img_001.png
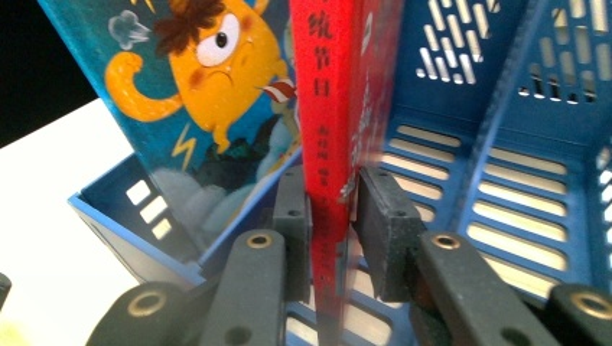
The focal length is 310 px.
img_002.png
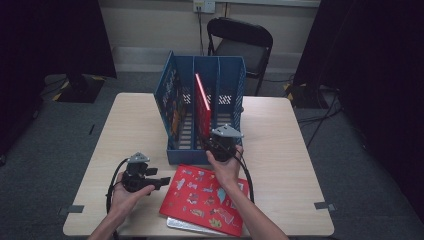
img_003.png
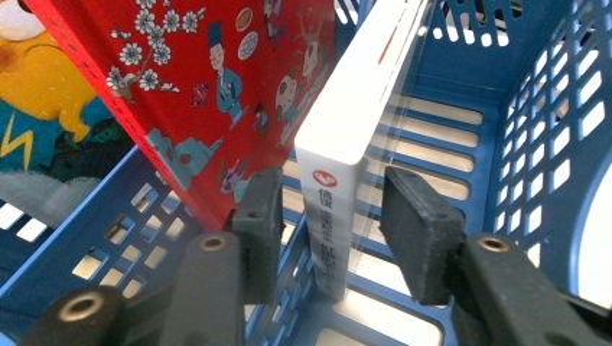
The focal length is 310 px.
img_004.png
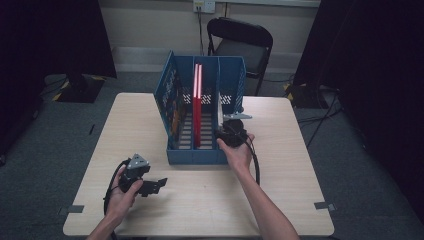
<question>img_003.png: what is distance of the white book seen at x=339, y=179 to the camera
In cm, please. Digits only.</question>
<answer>7.2</answer>
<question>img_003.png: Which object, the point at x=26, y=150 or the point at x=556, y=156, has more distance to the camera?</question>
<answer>point at x=26, y=150</answer>
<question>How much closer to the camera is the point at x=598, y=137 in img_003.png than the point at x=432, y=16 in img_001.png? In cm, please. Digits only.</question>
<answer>14.8</answer>
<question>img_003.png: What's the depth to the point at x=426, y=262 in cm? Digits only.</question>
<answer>7.5</answer>
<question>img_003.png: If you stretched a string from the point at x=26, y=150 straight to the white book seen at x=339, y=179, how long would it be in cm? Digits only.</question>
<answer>16.9</answer>
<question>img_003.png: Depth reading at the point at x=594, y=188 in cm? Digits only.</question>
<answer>9.6</answer>
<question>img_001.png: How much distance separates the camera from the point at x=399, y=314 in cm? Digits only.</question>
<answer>18.2</answer>
